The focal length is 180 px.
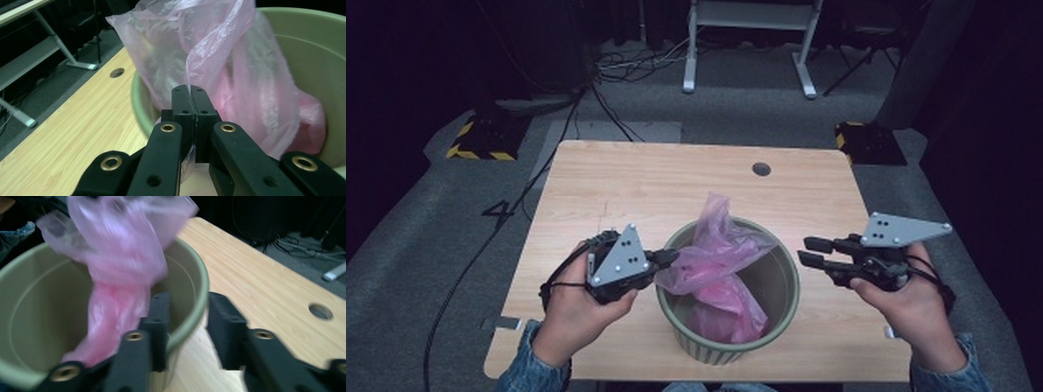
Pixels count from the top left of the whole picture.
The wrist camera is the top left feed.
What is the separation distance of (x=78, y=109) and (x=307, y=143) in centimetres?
49.8

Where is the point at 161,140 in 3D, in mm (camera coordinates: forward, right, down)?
(66, -4, 16)

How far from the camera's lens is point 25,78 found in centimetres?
184.4

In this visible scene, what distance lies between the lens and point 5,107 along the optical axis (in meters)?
1.560

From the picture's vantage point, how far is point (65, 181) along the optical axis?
340mm

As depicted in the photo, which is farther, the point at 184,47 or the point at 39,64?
the point at 39,64

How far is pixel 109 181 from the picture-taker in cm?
5.1

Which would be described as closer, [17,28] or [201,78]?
[201,78]

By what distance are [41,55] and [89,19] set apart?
611mm

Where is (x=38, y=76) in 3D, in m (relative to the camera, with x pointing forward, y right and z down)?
(1.936, -1.481, -0.242)

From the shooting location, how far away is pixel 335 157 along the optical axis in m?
0.173

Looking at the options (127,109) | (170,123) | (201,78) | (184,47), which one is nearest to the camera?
(170,123)

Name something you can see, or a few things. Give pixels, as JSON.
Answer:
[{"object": "pink plastic bag", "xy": [228, 69]}]

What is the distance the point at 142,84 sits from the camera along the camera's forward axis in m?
0.177

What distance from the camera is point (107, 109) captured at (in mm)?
454

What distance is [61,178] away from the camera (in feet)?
1.138

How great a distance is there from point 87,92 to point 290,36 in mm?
512
